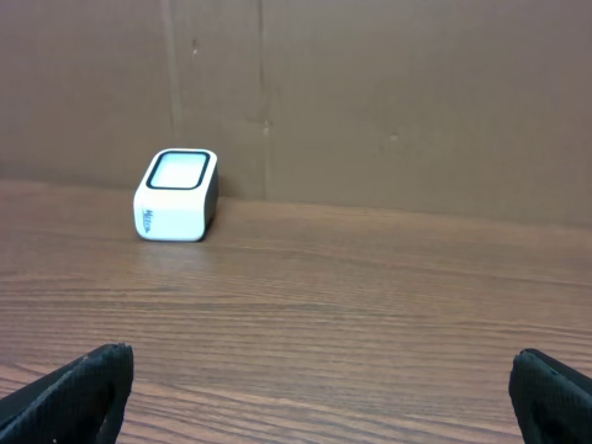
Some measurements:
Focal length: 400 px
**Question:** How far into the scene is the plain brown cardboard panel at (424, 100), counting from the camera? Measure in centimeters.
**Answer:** Maybe 54.4 centimeters.

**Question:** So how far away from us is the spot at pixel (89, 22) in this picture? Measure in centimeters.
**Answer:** The spot at pixel (89, 22) sits about 59.7 centimeters away.

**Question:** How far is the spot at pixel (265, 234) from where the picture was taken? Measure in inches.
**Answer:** The camera is 21.4 inches from the spot at pixel (265, 234).

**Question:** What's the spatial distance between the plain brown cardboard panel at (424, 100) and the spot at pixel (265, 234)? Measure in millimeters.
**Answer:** Estimated: 287 millimeters.

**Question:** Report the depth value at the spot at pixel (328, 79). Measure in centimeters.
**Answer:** Approximately 55.9 centimeters.

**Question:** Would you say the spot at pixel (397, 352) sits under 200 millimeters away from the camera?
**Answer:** No.

